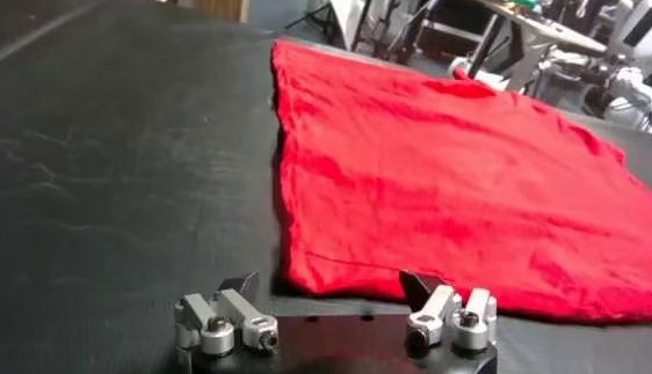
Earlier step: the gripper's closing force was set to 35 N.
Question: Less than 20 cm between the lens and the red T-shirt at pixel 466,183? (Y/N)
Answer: N.

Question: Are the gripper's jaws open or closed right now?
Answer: The gripper's jaws are open, with a wide gap between them.

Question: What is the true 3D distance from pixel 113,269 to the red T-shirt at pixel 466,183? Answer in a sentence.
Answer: The distance of pixel 113,269 from the red T-shirt at pixel 466,183 is about 31.2 cm.

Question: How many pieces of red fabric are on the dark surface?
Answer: Just one

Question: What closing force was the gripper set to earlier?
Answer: It was set to 35 N.

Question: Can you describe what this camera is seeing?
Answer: A piece of bright red fabric lies spread out on a black surface, with a few wrinkles across it. The two metal-and-black fingers of a gripper show at the bottom edge. Behind the surface is a cluttered area with stands, a table and assorted equipment.

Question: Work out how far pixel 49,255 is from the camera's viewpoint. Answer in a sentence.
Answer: The distance between the lens and pixel 49,255 is 19.3 cm.

